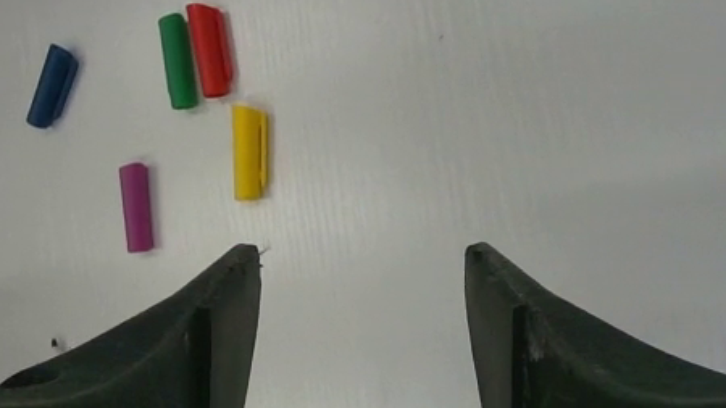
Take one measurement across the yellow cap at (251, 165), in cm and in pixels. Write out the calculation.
True size ≈ 4.0 cm
Opposite edges: (251, 107), (251, 200)
Size in the image = 200 - 107 = 93 px
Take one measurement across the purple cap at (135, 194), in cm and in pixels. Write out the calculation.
True size ≈ 4.1 cm
Opposite edges: (133, 163), (140, 252)
Size in the image = sqrt((140 - 133)^2 + (252 - 163)^2) = 89 px
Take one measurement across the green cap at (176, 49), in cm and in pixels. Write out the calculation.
True size ≈ 4.3 cm
Opposite edges: (171, 13), (186, 109)
Size in the image = sqrt((186 - 171)^2 + (109 - 13)^2) = 97 px
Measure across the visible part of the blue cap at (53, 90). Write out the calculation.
True size ≈ 4.2 cm
Opposite edges: (42, 128), (66, 49)
Size in the image = sqrt((66 - 42)^2 + (128 - 49)^2) = 83 px
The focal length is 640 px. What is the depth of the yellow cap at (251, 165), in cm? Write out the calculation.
Depth = focal length * true size / size in the image = 640 * 4.0 / 93 = 27.5 cm
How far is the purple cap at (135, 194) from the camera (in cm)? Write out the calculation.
Depth = focal length * true size / size in the image = 640 * 4.1 / 89 = 29.5 cm
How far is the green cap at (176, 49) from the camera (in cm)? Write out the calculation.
Depth = focal length * true size / size in the image = 640 * 4.3 / 97 = 28.4 cm
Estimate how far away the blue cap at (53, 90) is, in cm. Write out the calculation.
Depth = focal length * true size / size in the image = 640 * 4.2 / 83 = 32.4 cm
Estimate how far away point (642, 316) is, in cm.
22.4
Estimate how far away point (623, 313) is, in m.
0.226
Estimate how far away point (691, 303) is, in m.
0.218
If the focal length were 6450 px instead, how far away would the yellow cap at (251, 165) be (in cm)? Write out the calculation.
Depth = focal length * true size / size in the image = 6450 * 4.0 / 93 = 277.4 cm
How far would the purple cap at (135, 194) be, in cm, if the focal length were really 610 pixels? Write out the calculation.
Depth = focal length * true size / size in the image = 610 * 4.1 / 89 = 28.1 cm
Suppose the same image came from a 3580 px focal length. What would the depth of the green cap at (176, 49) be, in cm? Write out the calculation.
Depth = focal length * true size / size in the image = 3580 * 4.3 / 97 = 158.7 cm
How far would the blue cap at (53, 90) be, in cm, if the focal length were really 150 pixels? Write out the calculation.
Depth = focal length * true size / size in the image = 150 * 4.2 / 83 = 7.6 cm
